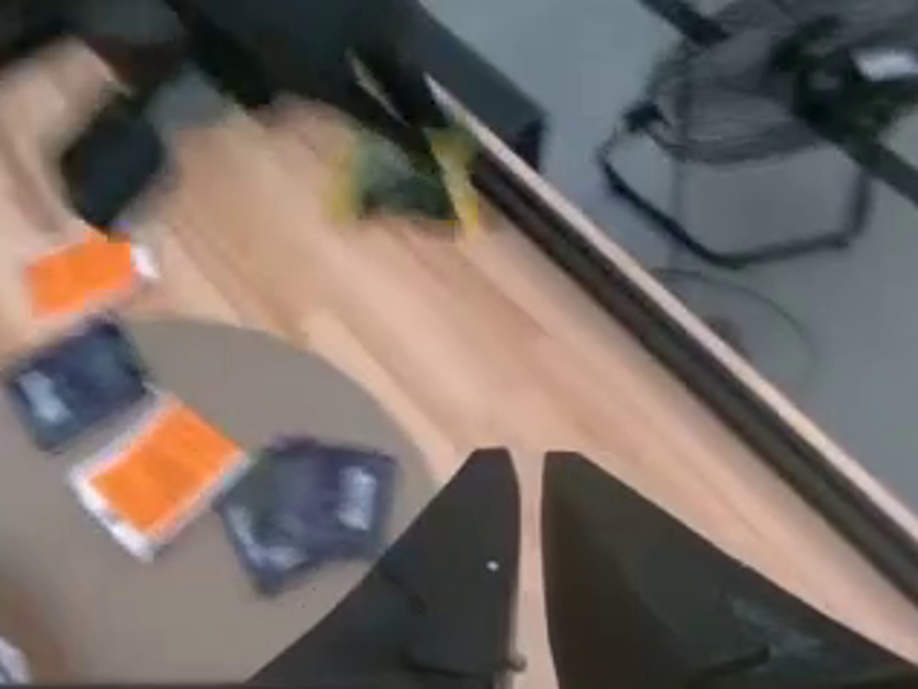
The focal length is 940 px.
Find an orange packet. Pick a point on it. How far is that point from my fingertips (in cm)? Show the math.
Where the fingertips would meet: at (537, 489), depth ≈ 10.9 cm
Orange packet: at (154, 479), depth ≈ 53.4 cm
Ahead = object depth − fingertip depth = 53.4 − 10.9 = 42.5 cm
Right of the fingertips ≈ -17.7 cm
Down from the fingertips ≈ 6.7 cm
Total distance = √(ahead² + right² + down²) = √(42.5² + (-17.7)² + 6.7²) = 46.5 cm
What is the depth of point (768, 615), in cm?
6.7
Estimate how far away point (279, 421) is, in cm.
55.7
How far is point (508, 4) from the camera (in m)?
1.94
